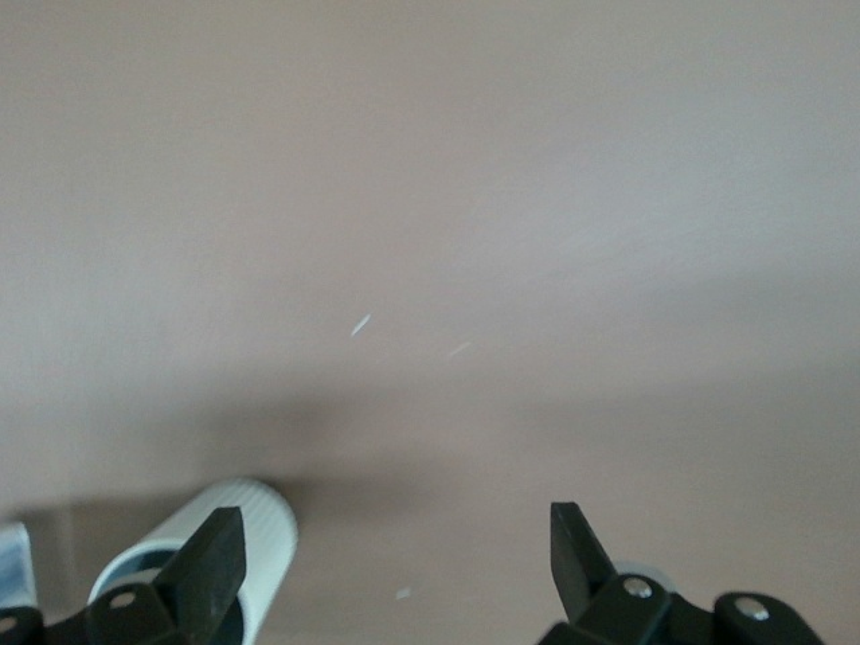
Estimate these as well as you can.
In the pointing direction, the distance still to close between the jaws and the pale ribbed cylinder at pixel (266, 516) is 148 millimetres.
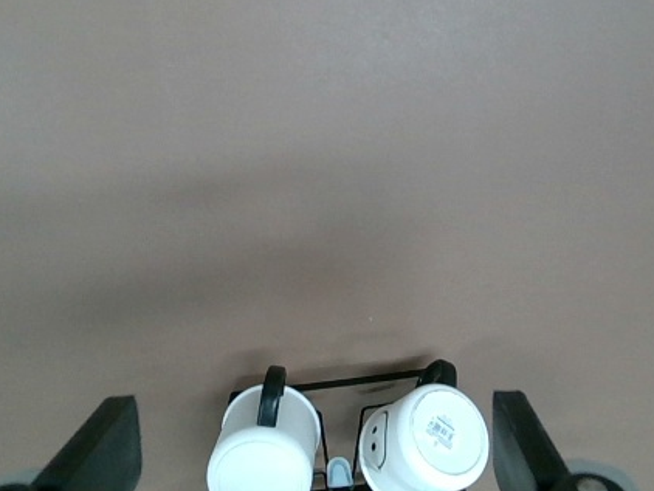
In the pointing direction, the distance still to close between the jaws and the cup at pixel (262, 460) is 295 millimetres.
